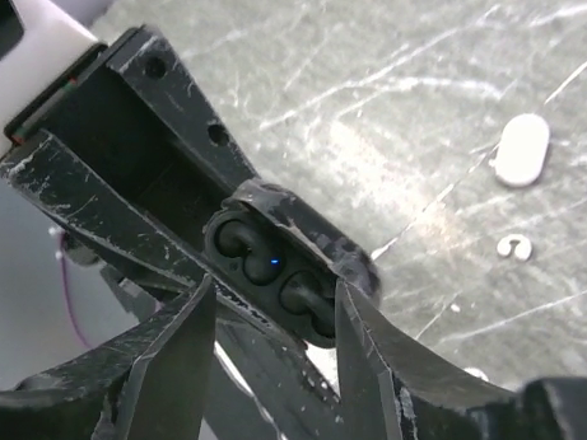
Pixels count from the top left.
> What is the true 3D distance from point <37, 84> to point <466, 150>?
roughly 40.4 centimeters
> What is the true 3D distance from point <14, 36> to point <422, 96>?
roughly 42.2 centimeters
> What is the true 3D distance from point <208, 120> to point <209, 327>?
roughly 8.5 centimeters
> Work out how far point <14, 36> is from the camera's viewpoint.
Somewhere near 16.4 centimeters.
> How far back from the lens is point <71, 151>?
The camera is 16.8 centimeters from point <71, 151>.
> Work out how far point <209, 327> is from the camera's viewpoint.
Estimated at 13.6 centimeters.
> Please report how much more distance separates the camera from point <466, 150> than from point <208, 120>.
Roughly 29.9 centimeters.
